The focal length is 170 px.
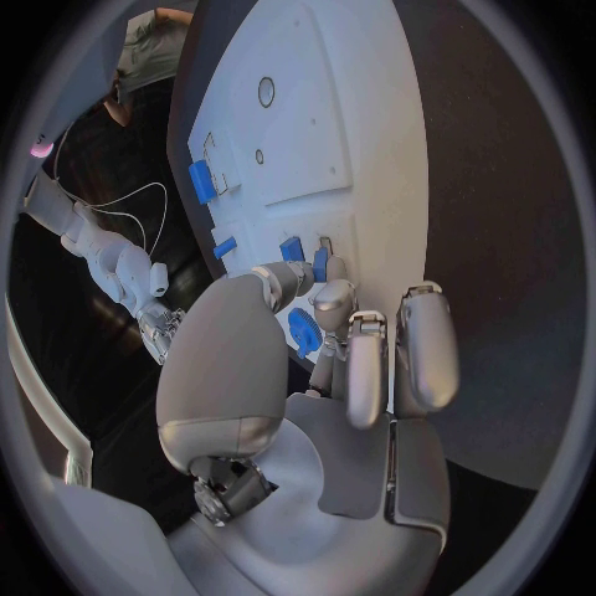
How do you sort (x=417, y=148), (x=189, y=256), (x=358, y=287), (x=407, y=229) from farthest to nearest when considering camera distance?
(x=189, y=256), (x=358, y=287), (x=407, y=229), (x=417, y=148)

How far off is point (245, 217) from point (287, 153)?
5.06 inches

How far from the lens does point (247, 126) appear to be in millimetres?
132

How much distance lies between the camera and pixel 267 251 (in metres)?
0.22

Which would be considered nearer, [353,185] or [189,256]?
[353,185]

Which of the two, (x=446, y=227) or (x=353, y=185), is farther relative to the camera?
(x=353, y=185)

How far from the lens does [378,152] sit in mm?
82

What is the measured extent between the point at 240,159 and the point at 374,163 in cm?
15.9

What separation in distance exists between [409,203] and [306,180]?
0.08 metres

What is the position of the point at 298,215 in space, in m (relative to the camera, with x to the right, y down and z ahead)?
(-0.002, -0.061, 0.149)

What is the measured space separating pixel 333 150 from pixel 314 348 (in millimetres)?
201

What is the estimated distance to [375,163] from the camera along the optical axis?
8.7 cm

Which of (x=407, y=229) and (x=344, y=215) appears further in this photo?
(x=344, y=215)

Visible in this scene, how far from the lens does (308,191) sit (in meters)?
0.12

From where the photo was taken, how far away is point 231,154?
0.17m

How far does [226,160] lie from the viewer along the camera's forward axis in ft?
0.57

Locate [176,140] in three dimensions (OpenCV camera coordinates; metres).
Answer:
(-0.321, -0.326, 0.291)

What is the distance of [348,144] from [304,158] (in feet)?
0.11

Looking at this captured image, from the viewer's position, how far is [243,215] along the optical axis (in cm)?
22.8

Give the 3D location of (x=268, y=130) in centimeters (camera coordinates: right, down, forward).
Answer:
(-2.8, -11.7, 11.9)

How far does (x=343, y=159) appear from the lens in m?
0.10

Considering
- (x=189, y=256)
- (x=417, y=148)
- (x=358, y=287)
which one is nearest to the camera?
(x=417, y=148)

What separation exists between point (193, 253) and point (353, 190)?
123.9 cm
